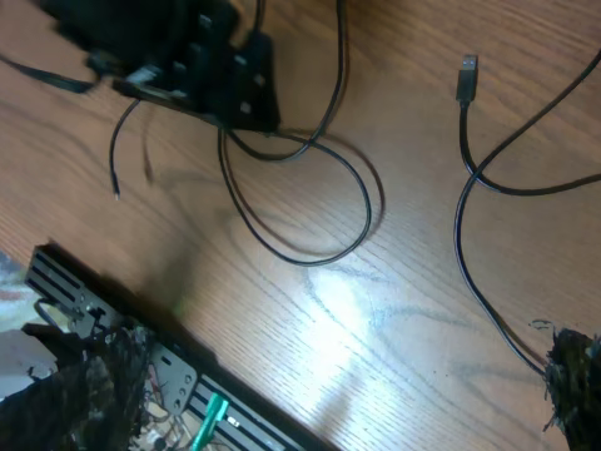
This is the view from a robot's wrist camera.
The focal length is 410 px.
Input: does the surface at <463, 50> exceed 15 centimetres in distance from the camera
(Y/N)
Output: Y
Input: If I'm looking through this camera, how far away is the surface at <68, 211>?
Output: 58.2 centimetres
Input: checking depth order, the surface at <515, 209> or the surface at <73, 430> nearer the camera?
Output: The surface at <73, 430>
Input: The surface at <168, 342> is it farther from camera than the surface at <456, 343>? (Y/N)
Output: Y
Input: How far is the surface at <205, 244> from me, looking through this camera?
Output: 49.3 centimetres
